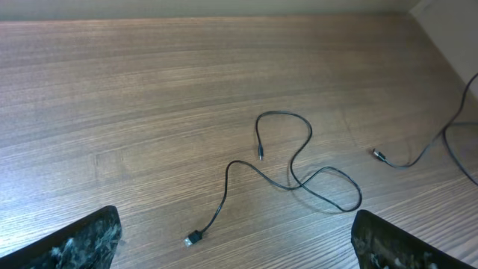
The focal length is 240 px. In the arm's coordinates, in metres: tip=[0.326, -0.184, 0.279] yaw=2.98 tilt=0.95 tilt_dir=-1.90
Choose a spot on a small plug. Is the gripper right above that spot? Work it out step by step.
Small plug: pixel (195, 236)
Where the gripper would land: (191, 247)
Gap right in the image ≈ 0.004 m
Gap up in the image ≈ 0.015 m
Image right, in the arm's axes = (cos(yaw), sin(yaw)) = (cos(2.98), sin(2.98)) = (-0.987, 0.161)
Image up, in the arm's axes = (-sin(yaw), cos(yaw)) = (-0.161, -0.987)
Move = gap right * image right + gap up * image up = 0.004 * (-0.987, 0.161) + 0.015 * (-0.161, -0.987) = (-0.006, -0.014) m
Goal = tip + move = (0.326, -0.184) + (-0.006, -0.014) = (0.320, -0.198) m
Distance to move = sqrt((-0.006)^2 + (-0.014)^2) = 0.015 m
Lined up (within 0.02 m)? 0.015 < 0.02, so yes
